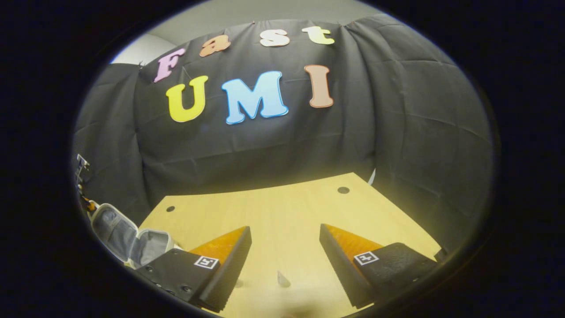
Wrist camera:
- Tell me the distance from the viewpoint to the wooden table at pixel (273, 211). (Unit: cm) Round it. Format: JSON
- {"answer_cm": 46}
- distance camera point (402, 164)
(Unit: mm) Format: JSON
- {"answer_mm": 540}
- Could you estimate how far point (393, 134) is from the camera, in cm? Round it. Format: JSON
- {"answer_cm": 58}
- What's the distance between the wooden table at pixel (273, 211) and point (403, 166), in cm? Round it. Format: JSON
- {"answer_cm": 68}
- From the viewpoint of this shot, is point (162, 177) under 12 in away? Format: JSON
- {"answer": false}
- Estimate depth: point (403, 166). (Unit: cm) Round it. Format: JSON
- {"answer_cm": 54}
